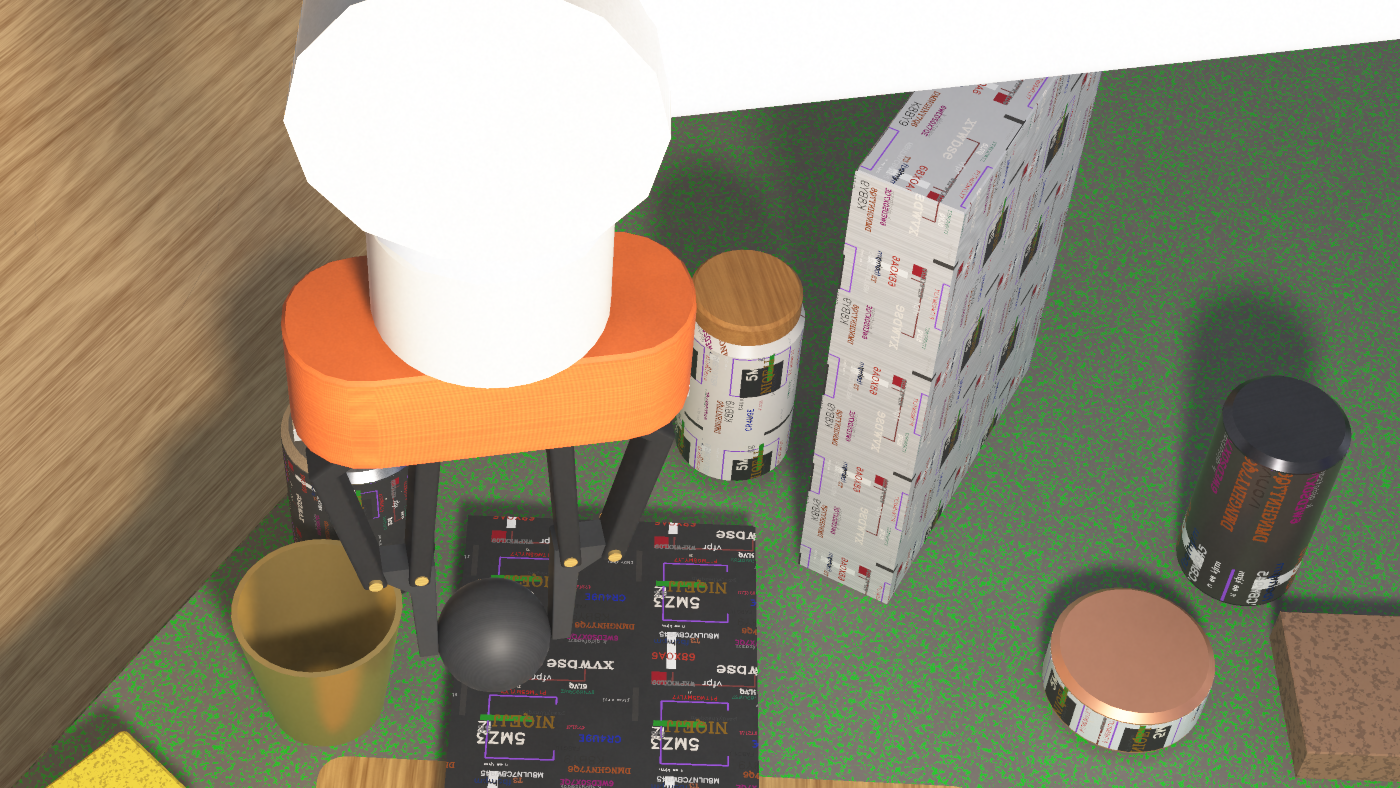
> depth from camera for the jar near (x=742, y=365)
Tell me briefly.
Maybe 121.9 cm.
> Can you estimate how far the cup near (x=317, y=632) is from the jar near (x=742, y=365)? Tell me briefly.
Best guess: 25.9 cm.
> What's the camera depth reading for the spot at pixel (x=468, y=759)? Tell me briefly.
Its depth is about 114.6 cm.
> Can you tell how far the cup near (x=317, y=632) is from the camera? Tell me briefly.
It's 119.4 cm away.
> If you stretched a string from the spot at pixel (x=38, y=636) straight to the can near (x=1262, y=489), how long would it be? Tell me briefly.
They're about 74.1 cm apart.
